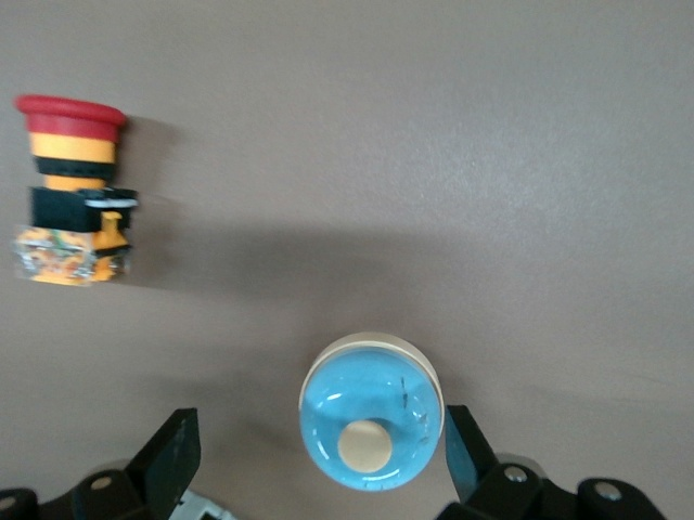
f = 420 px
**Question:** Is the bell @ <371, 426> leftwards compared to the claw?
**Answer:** no

